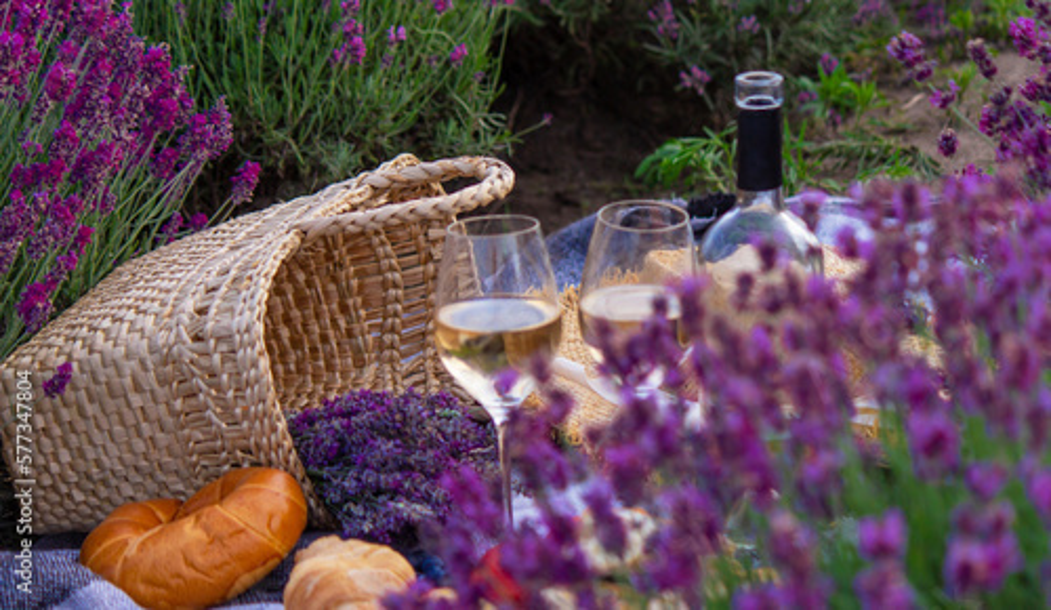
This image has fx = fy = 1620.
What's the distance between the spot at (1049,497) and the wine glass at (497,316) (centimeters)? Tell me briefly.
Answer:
About 47.0 cm apart.
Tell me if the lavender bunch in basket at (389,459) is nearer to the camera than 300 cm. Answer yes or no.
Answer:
Yes.
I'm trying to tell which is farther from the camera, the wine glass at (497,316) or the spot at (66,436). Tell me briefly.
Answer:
The spot at (66,436) is further away.
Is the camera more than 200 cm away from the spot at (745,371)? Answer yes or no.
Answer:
No.
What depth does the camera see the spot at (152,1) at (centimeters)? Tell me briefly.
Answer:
Its depth is about 177.1 cm.
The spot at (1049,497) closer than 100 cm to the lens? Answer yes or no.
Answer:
Yes.
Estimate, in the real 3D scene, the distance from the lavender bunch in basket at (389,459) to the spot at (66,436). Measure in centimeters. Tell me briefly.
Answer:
About 24.2 cm, straight-line.
